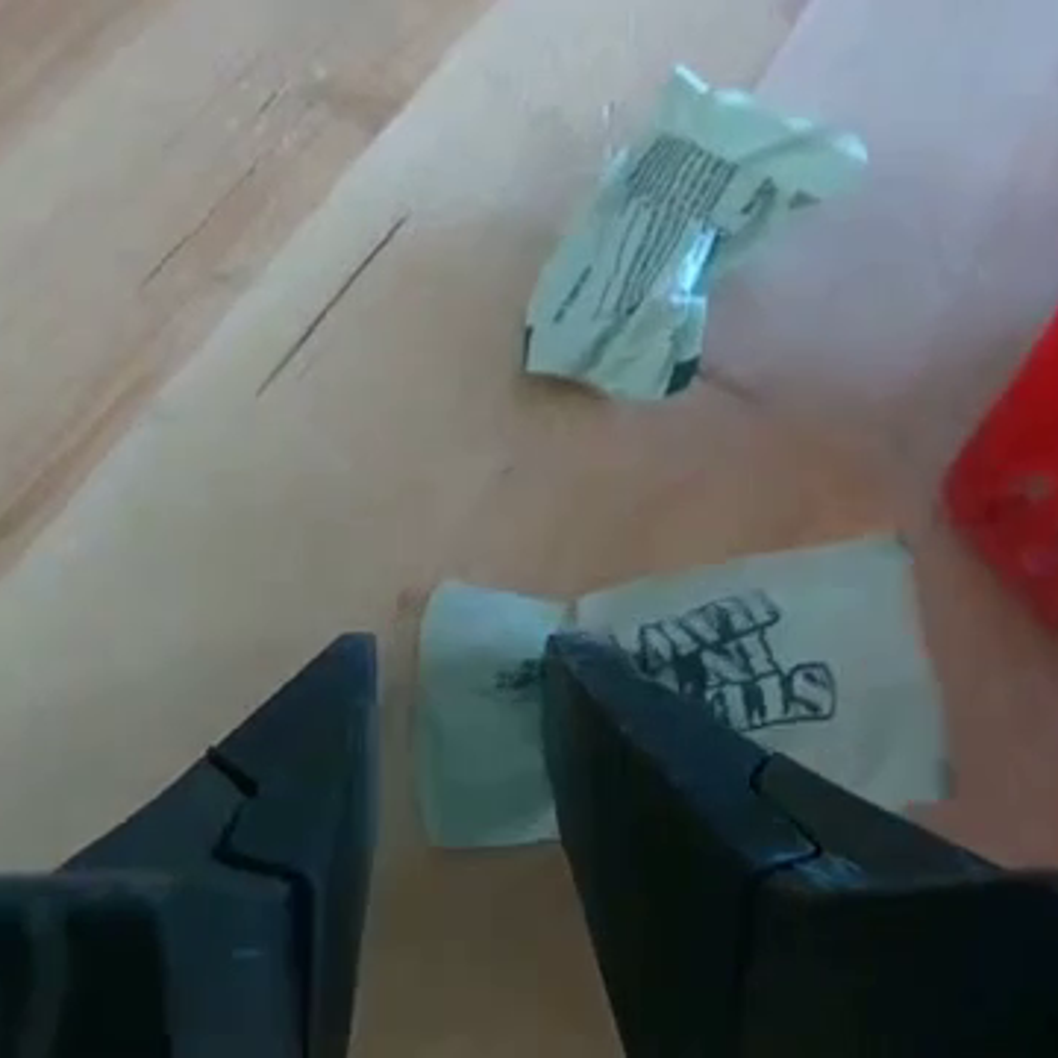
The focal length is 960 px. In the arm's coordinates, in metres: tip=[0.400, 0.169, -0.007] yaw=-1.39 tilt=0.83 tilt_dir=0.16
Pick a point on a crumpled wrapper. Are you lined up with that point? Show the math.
Crumpled wrapper: pixel (668, 242)
Spot straight below the gripper: (482, 687)
Gap right in the image ≈ 0.027 m
Gap up in the image ≈ 0.060 m
Image right, in the arm's axes = (cos(yaw), sin(yaw)) = (cos(-1.39), sin(-1.39)) = (0.180, -0.984)
Image up, in the arm's axes = (-sin(yaw), cos(yaw)) = (0.984, 0.180)
Move = gap right × image right + gap up × image up = 0.027 × (0.180, -0.984) + 0.060 × (0.984, 0.180) = (0.064, -0.016) m
Goal = tip + move = (0.400, 0.169) + (0.064, -0.016) = (0.464, 0.153) m
Distance to move = √(0.064² + (-0.016)²) = 0.066 m
Lined up (within 0.02 m)? 0.066 ≥ 0.02, so no
